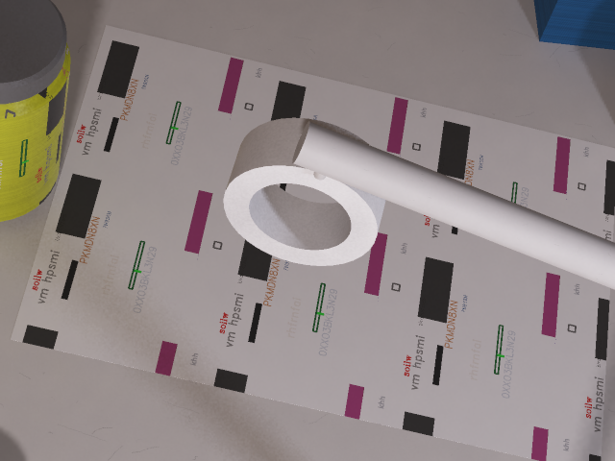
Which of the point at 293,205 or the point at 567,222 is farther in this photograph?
the point at 567,222

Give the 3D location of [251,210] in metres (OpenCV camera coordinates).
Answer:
(-0.017, -0.006, 0.516)

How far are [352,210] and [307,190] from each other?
1.297 feet

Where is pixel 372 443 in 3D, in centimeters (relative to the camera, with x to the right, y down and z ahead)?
(3.2, 10.4, 81.8)

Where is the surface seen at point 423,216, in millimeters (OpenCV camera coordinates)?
(62, -7, 902)

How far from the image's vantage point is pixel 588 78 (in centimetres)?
98.2

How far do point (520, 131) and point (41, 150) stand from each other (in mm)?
284

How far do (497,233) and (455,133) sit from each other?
456mm

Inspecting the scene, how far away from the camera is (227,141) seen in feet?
2.972

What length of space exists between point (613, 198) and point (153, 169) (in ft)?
0.840

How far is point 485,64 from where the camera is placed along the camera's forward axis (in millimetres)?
973

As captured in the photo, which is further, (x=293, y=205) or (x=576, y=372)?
(x=576, y=372)

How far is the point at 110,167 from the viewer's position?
0.882 m

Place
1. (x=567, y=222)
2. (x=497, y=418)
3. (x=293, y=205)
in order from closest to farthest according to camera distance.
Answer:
(x=293, y=205) < (x=497, y=418) < (x=567, y=222)

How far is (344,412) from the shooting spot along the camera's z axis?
0.825m

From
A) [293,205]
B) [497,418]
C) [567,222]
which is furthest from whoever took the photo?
[567,222]

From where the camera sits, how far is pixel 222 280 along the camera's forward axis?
855 millimetres

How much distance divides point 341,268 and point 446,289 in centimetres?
5.6

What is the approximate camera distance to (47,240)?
0.849 m

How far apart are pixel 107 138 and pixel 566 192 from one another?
0.254 m

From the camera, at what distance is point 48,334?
818 mm

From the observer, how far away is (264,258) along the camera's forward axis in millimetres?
867
